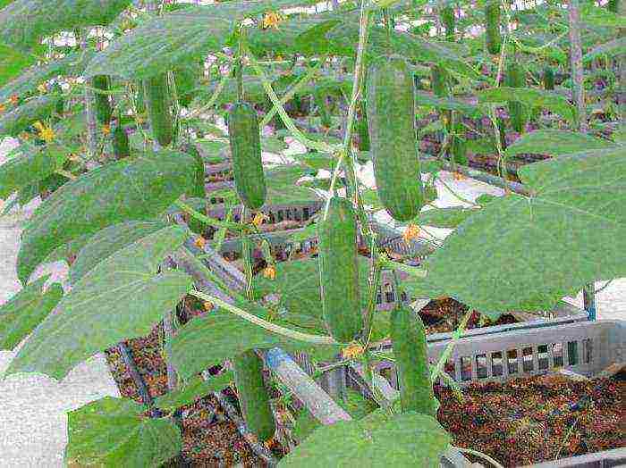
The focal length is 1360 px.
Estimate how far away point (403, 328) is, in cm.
128.2
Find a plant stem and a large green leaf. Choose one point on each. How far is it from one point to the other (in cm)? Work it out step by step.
Plant stem: pixel (266, 322), depth ≈ 136.6 cm
Large green leaf: pixel (106, 306), depth ≈ 126.8 cm
Difference across the image ≈ 14.7 cm
Depth difference = 136.6 - 126.8 = 9.8 cm
Distance = sqrt(difference across the image^2 + depth difference^2) = sqrt(14.7^2 + 9.8^2) = 17.7 cm
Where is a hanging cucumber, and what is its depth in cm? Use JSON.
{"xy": [393, 137], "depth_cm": 121.2}
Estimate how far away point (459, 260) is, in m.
1.141
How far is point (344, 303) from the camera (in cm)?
120.5
